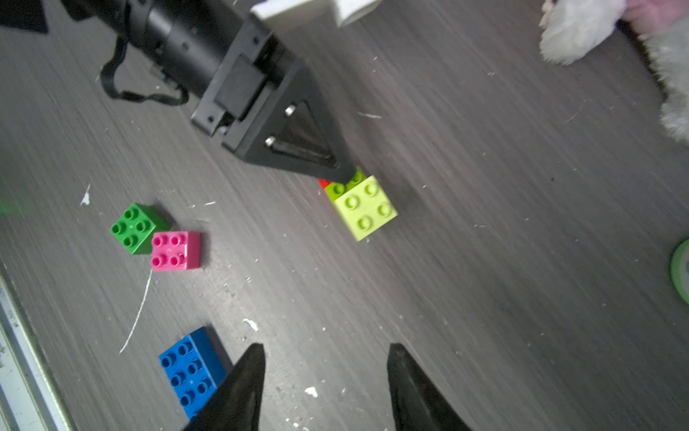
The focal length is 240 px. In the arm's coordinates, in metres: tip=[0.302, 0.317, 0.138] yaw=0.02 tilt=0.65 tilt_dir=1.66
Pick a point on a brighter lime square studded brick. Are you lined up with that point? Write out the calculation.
Brighter lime square studded brick: at (364, 207)
Going straight down, the gripper lands at: (343, 304)
Error right in the image: about 0.016 m
Error up in the image: about 0.069 m
Image right, in the arm's axes = (cos(yaw), sin(yaw)) = (cos(0.02), sin(0.02)) = (1.000, 0.020)
Image up, in the arm's axes = (-sin(yaw), cos(yaw)) = (-0.020, 1.000)
Move = error right * image right + error up * image up = 0.016 * (1.000, 0.020) + 0.069 * (-0.020, 1.000) = (0.015, 0.069) m
Goal = tip + move = (0.302, 0.317) + (0.015, 0.069) = (0.317, 0.386) m
Length of the move = sqrt(0.015^2 + 0.069^2) = 0.071 m
Lined up (within 0.02 m)? 0.071 >= 0.02, so no
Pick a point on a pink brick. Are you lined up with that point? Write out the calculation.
Pink brick: at (175, 246)
Going straight down, the gripper lands at: (343, 304)
Error right in the image: about -0.144 m
Error up in the image: about 0.047 m
Image right, in the arm's axes = (cos(yaw), sin(yaw)) = (cos(0.02), sin(0.02)) = (1.000, 0.020)
Image up, in the arm's axes = (-sin(yaw), cos(yaw)) = (-0.020, 1.000)
Move = error right * image right + error up * image up = -0.144 * (1.000, 0.020) + 0.047 * (-0.020, 1.000) = (-0.145, 0.044) m
Goal = tip + move = (0.302, 0.317) + (-0.145, 0.044) = (0.157, 0.361) m
Length of the move = sqrt((-0.145)^2 + 0.044^2) = 0.152 m
Lined up (within 0.02 m)? 0.152 >= 0.02, so no
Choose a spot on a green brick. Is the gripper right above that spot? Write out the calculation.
Green brick: at (140, 222)
Going straight down, the gripper lands at: (343, 304)
Error right in the image: about -0.179 m
Error up in the image: about 0.066 m
Image right, in the arm's axes = (cos(yaw), sin(yaw)) = (cos(0.02), sin(0.02)) = (1.000, 0.020)
Image up, in the arm's axes = (-sin(yaw), cos(yaw)) = (-0.020, 1.000)
Move = error right * image right + error up * image up = -0.179 * (1.000, 0.020) + 0.066 * (-0.020, 1.000) = (-0.180, 0.062) m
Goal = tip + move = (0.302, 0.317) + (-0.180, 0.062) = (0.122, 0.379) m
Length of the move = sqrt((-0.180)^2 + 0.062^2) = 0.190 m
Lined up (within 0.02 m)? 0.190 >= 0.02, so no
